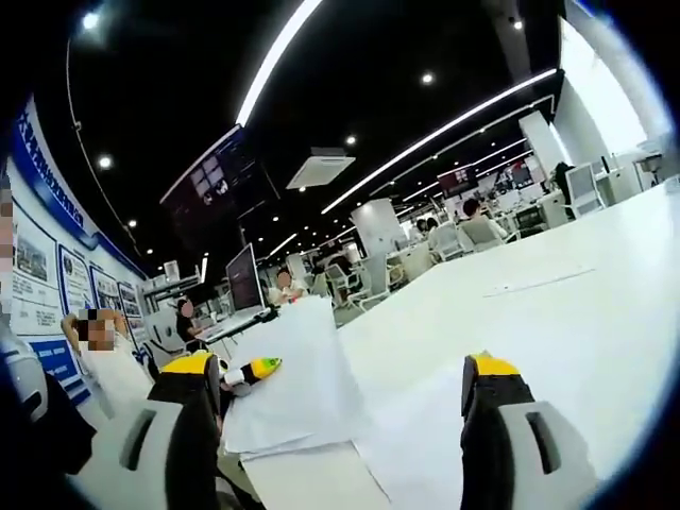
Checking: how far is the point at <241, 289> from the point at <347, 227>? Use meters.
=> 4.42
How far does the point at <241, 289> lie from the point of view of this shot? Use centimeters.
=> 85
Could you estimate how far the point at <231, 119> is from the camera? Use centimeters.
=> 205
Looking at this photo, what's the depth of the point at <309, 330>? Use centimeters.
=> 36
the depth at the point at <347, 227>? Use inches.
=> 203
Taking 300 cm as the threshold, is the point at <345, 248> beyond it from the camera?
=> Yes
